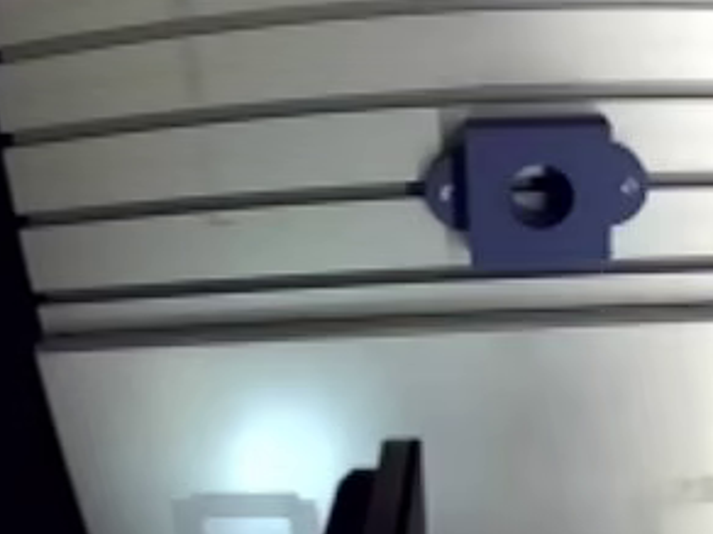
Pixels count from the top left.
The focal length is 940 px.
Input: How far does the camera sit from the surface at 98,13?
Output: 19.4 inches
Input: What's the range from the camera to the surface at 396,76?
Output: 19.2 inches
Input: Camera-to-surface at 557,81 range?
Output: 18.9 inches
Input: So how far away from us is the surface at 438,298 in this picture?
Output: 20.9 inches
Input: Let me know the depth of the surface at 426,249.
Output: 20.5 inches
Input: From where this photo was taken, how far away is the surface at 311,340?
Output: 21.1 inches
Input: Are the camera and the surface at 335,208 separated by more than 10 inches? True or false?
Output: true
